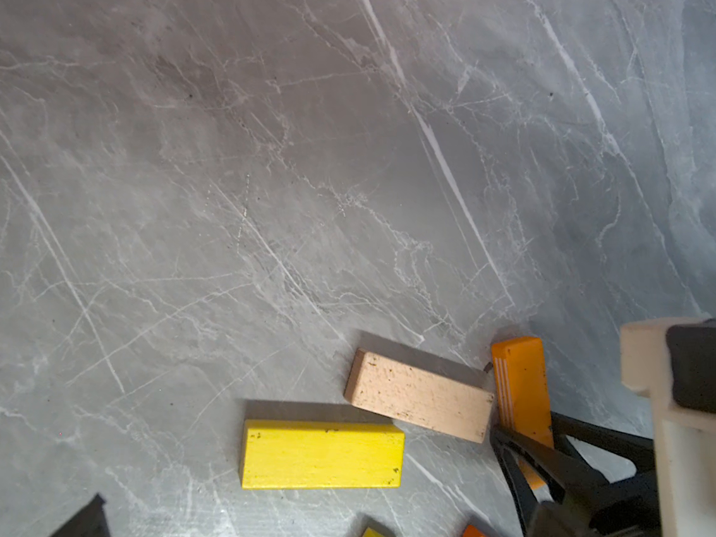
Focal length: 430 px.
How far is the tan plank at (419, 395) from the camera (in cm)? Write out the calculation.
Physical span ≈ 2.9 cm
Edges: (411, 422), (427, 371)
Apparent span = sqrt((427 - 411)^2 + (422 - 371)^2) = 53 px
Depth = focal length * physical span / apparent span = 430 * 2.9 / 53 = 23.5 cm
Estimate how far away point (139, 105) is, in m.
0.212
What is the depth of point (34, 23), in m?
0.199
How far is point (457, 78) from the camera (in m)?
0.264
